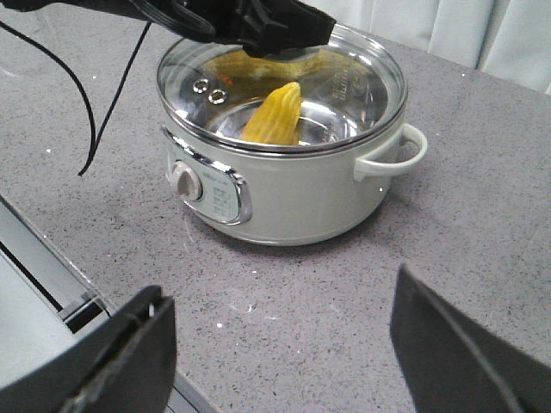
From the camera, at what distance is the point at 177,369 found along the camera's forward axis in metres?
0.352

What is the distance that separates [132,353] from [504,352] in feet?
0.234

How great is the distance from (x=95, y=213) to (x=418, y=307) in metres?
0.439

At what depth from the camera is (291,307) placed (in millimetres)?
391

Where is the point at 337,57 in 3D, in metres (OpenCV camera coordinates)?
(0.072, -0.157, 0.479)

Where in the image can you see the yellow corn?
(274, 116)

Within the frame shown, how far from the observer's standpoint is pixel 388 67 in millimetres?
430

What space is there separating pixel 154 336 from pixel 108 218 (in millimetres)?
397

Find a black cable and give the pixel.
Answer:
(108,114)

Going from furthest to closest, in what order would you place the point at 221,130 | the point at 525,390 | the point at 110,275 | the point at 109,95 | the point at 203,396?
the point at 109,95 > the point at 221,130 > the point at 110,275 > the point at 203,396 > the point at 525,390

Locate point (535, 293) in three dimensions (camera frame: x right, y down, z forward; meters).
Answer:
(0.247, 0.091, 0.401)

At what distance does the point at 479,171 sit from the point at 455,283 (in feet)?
0.581

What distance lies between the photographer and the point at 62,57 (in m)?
0.714

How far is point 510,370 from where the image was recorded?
0.231ft

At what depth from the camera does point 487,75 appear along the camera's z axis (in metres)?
0.677

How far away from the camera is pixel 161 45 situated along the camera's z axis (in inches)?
29.30

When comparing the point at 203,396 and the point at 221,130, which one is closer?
the point at 203,396

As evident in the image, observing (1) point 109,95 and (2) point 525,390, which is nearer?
(2) point 525,390

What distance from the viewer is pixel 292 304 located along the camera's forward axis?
39.3 centimetres
